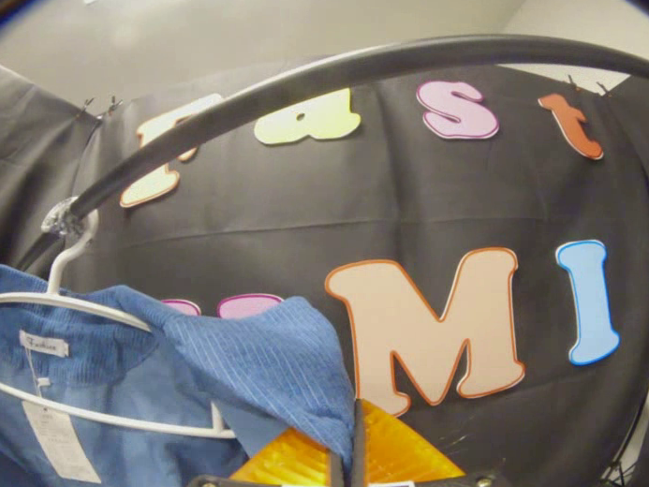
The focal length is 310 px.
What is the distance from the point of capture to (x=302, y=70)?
102 millimetres

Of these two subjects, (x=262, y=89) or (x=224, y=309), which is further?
(x=224, y=309)

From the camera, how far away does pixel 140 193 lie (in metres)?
0.57

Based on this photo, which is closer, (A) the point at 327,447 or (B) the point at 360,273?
(A) the point at 327,447

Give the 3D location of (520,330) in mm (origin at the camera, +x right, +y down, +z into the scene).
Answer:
(350, 166, 434)

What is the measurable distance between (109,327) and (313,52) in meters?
0.91

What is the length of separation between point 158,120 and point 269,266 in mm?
567

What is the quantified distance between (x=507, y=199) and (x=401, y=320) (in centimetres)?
35.3

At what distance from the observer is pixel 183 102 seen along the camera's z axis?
0.67 metres

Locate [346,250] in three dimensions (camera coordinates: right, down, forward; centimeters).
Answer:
(3.6, 1.3, 49.9)

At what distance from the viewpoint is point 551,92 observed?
63.4 centimetres

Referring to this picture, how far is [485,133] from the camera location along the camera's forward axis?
1.901 feet

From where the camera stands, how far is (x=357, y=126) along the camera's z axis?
1.963 ft

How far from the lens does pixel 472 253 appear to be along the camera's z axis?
485 mm

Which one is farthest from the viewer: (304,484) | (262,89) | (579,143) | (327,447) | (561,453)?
(579,143)

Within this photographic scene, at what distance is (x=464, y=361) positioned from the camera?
421mm

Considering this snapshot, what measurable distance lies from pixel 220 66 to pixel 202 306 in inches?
31.04

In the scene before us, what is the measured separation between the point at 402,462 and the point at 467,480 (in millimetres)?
27

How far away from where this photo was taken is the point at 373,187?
0.54m

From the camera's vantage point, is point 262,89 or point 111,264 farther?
point 111,264

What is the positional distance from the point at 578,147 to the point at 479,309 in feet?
2.03

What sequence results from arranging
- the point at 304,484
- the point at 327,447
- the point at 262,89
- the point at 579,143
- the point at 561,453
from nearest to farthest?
the point at 304,484, the point at 327,447, the point at 262,89, the point at 561,453, the point at 579,143

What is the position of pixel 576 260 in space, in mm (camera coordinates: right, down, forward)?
(524, 21, 467)
